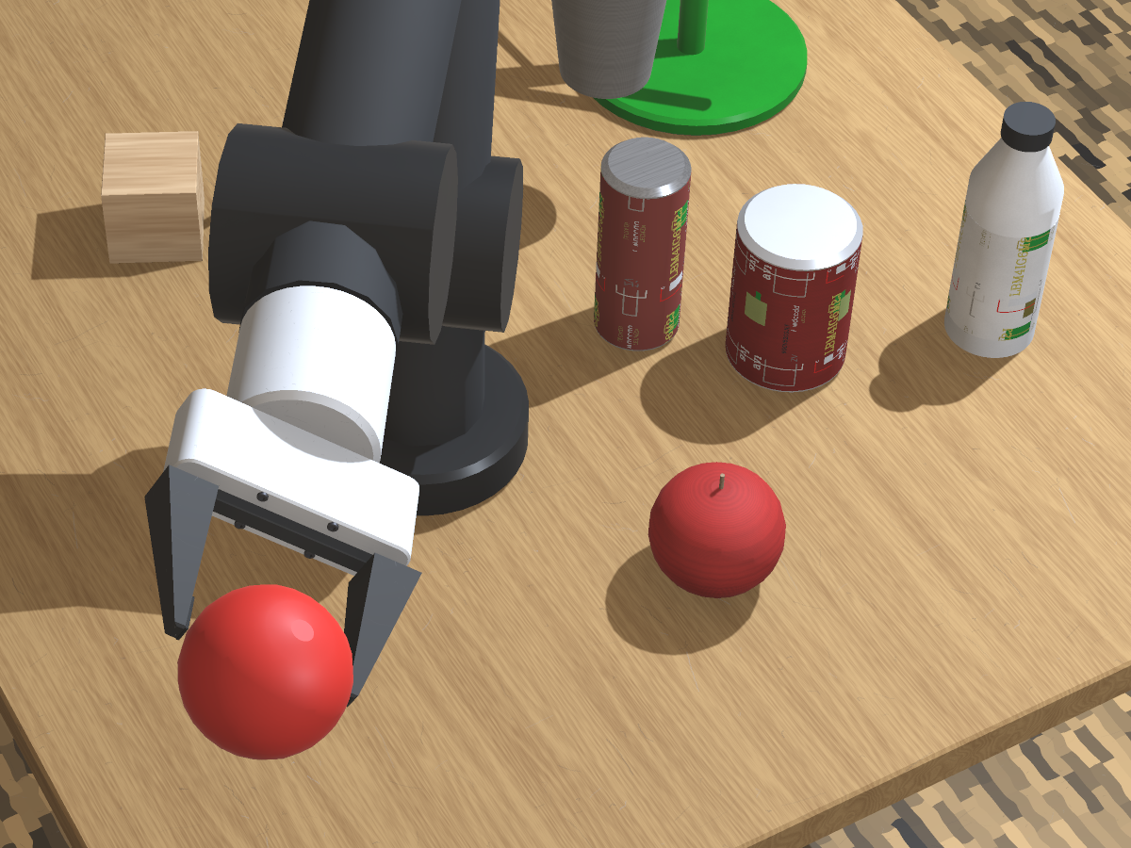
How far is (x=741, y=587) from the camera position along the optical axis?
1524mm

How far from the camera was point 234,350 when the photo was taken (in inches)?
66.12

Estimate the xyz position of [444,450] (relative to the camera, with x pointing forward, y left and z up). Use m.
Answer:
(1.579, 0.070, -0.015)

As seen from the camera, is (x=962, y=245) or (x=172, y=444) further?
(x=962, y=245)

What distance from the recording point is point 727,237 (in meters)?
1.760

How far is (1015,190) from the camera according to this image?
5.252 ft

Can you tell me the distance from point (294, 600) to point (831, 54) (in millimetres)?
892

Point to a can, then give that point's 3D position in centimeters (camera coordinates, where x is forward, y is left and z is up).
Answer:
[793,286], at (159.8, -13.2, 8.0)

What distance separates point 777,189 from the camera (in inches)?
64.10

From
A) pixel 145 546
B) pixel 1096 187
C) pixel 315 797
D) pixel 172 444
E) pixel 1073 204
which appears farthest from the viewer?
pixel 1096 187

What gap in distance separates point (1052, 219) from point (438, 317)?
464 mm

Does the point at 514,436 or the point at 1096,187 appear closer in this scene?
the point at 514,436

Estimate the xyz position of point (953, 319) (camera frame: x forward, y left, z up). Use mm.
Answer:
(1691, -239, 64)

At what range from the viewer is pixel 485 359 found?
64.19 inches

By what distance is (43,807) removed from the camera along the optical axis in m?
2.173

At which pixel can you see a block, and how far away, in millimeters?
(153, 197), 1691 millimeters

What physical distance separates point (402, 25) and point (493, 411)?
0.348m

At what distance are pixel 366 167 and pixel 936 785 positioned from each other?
1094 mm

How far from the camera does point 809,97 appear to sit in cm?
185.8
